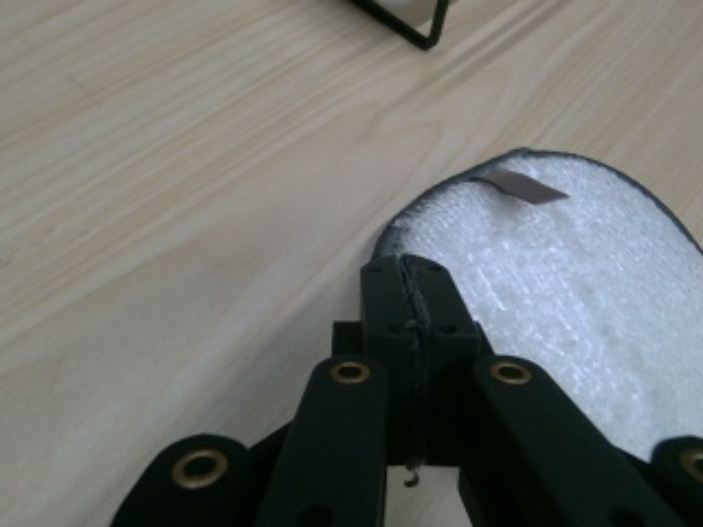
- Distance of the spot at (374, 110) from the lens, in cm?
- 16.4 centimetres
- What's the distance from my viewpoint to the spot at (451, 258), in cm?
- 12.6 centimetres
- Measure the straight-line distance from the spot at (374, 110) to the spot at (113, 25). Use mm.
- 101 millimetres
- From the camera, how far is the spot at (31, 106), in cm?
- 15.4 centimetres
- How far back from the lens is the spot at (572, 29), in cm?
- 19.4 centimetres
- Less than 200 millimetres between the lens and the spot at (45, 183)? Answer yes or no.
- yes
